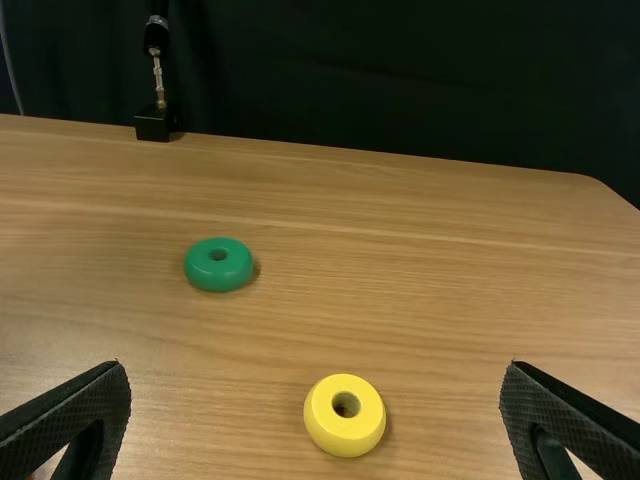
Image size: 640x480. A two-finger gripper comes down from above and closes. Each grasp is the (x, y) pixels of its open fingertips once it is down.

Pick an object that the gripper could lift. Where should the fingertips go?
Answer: [[287, 404], [399, 442]]

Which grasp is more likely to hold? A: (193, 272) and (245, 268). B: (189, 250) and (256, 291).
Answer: B

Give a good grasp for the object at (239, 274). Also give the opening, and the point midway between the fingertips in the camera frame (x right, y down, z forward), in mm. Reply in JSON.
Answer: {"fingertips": [[172, 273], [265, 267]], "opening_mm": 78, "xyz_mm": [-81, 25, 336]}

